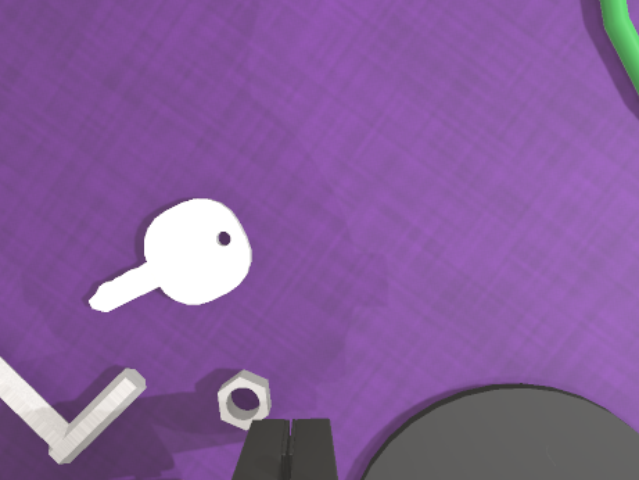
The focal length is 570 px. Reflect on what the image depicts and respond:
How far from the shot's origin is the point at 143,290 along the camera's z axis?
0.156 meters

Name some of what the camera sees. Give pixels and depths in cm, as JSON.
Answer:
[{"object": "hex key", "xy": [43, 414], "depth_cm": 15.7}, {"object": "nut", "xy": [239, 414], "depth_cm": 15.7}]

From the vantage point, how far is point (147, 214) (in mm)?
157

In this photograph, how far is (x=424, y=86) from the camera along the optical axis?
151mm

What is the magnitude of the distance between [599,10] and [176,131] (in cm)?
11.5

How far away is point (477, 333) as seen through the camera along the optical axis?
0.156 metres

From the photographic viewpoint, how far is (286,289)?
0.157 meters

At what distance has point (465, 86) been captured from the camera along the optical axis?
151 millimetres

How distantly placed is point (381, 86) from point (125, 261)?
0.084m

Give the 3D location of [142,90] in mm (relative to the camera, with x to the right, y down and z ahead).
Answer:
(-47, -40, 154)

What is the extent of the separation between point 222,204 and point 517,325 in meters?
0.086

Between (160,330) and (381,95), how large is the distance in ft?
0.289

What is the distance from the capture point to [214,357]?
0.524 ft

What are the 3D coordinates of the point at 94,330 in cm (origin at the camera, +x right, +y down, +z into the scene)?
(-6.2, 2.5, 16.0)

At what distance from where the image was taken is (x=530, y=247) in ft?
0.504
